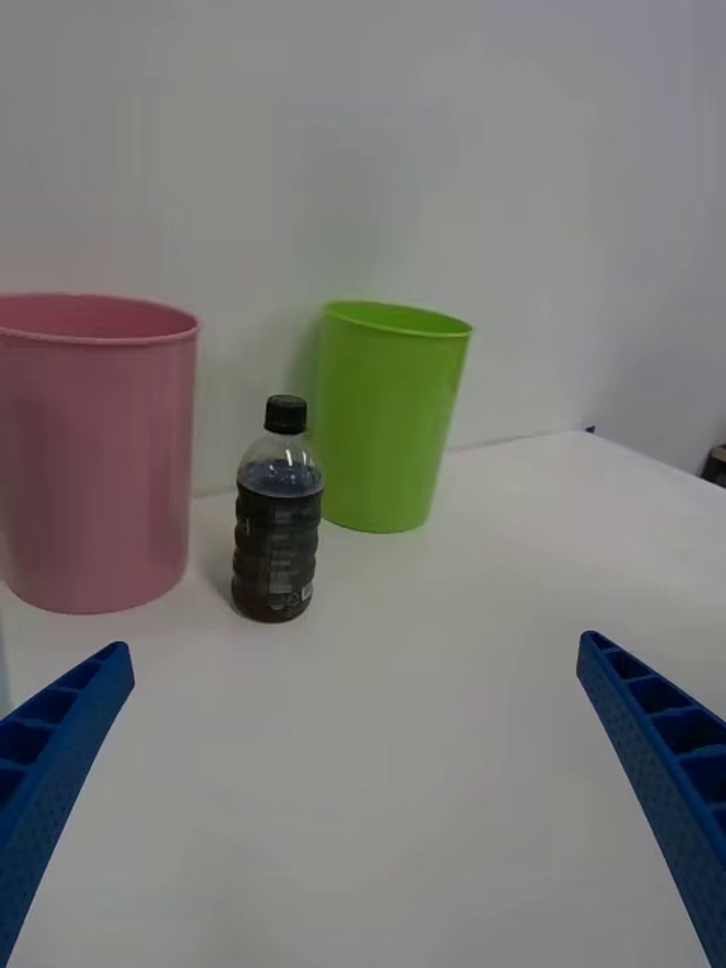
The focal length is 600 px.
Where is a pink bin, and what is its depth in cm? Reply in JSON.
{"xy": [97, 421], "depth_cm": 40.3}
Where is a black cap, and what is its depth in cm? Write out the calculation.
Position in the image: (288, 415)
Opposite edges: (265, 415), (306, 415)
Span in pixels = 306 − 265 = 41 px
True span ≈ 3.0 cm
Distance from the camera = focal length × true span ÷ span in pixels = 600 × 3.0 ÷ 41 = 43.9 cm
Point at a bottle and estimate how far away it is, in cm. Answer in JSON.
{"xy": [279, 489], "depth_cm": 44.0}
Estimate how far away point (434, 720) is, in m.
0.408
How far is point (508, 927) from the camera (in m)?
0.289
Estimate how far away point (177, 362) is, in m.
0.425
